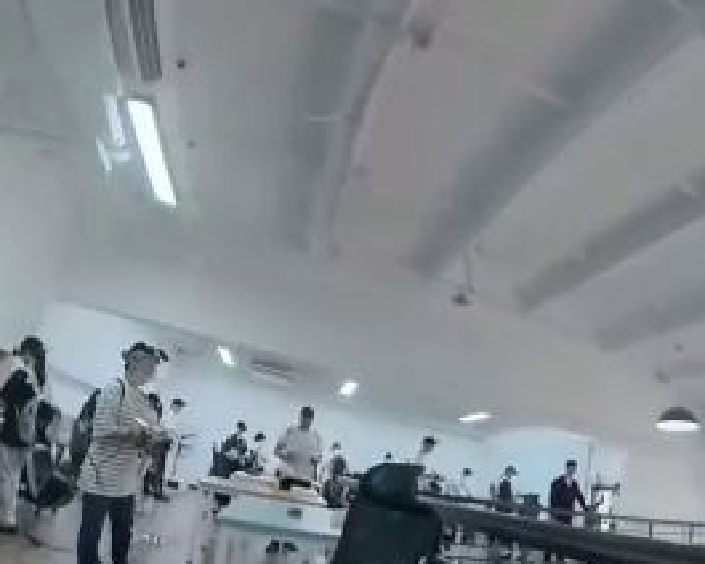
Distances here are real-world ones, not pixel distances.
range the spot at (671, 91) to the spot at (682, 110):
0.19 metres.
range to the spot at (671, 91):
2.08 metres.
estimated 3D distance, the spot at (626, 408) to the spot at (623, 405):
0.07 metres.
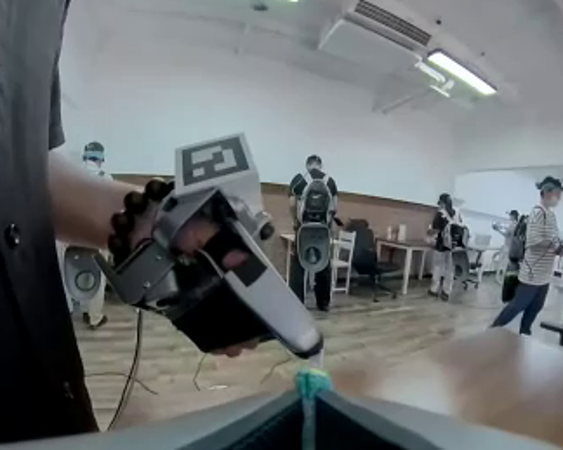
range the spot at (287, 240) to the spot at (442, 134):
3.37 metres.
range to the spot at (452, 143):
4.20 metres.
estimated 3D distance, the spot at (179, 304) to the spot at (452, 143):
5.37 metres.
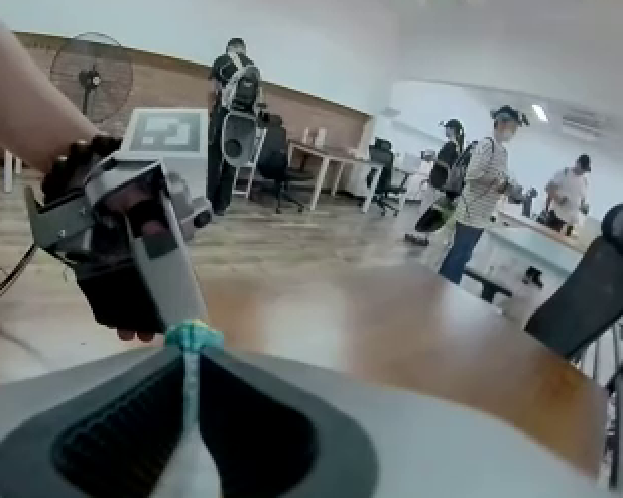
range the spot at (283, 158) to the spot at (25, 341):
3.53 metres.
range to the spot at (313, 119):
4.07 metres.
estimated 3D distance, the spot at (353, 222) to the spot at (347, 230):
0.41 metres.
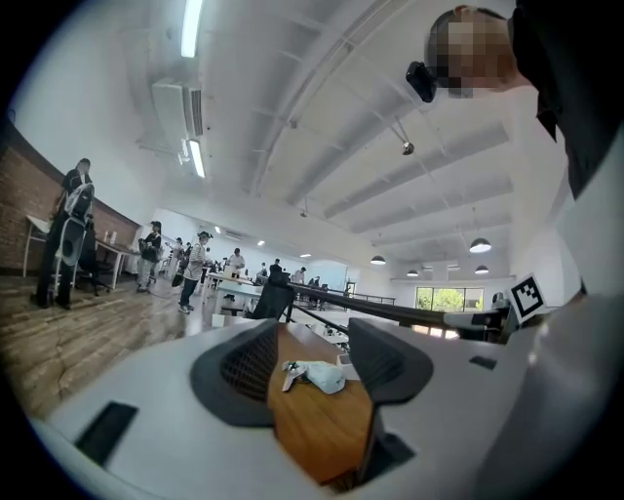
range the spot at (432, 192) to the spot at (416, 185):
0.56 metres.
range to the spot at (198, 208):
3.55 metres.
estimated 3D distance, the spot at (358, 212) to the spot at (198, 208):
4.91 metres.
